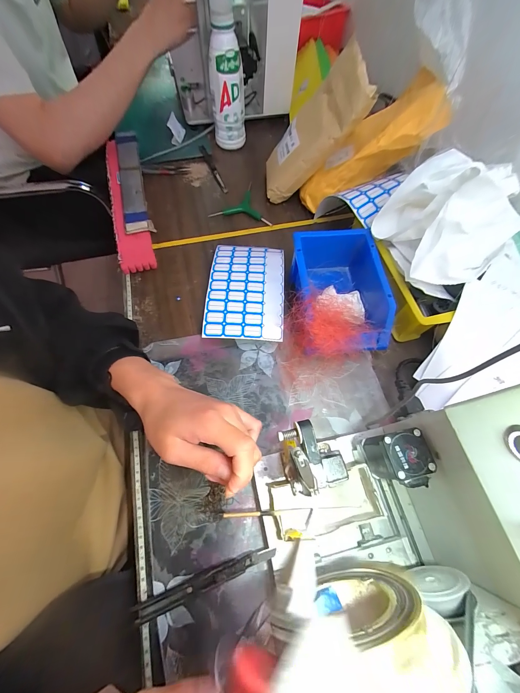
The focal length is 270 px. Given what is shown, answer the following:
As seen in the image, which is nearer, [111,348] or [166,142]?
[111,348]

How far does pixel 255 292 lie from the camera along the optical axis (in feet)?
1.40

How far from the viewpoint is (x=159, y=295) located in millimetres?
445

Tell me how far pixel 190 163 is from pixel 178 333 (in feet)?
1.36

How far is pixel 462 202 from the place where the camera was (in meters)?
0.32

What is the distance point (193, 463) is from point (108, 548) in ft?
0.90

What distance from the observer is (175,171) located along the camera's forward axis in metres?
0.58

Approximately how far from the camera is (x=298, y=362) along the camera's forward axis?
0.41 meters

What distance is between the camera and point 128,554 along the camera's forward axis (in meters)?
0.39

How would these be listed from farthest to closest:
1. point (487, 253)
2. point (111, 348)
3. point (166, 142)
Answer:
1. point (166, 142)
2. point (487, 253)
3. point (111, 348)

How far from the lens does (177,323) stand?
1.407 ft

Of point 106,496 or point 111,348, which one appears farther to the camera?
point 106,496

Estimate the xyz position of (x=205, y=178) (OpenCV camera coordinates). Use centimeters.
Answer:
(-11.6, -35.7, 57.3)

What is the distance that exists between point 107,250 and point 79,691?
0.88 metres

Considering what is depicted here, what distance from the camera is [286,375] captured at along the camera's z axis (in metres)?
0.40

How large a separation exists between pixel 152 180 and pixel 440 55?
512mm

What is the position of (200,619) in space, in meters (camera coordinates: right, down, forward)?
(-0.063, 0.290, 0.285)

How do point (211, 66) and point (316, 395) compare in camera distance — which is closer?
point (316, 395)

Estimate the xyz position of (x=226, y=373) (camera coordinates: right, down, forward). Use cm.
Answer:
(-4.9, 3.9, 39.4)

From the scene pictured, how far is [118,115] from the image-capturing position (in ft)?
2.12

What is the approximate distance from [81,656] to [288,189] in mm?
706

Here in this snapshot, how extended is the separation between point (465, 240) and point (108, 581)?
60.0cm

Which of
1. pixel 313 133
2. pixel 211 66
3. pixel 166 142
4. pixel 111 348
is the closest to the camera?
pixel 111 348
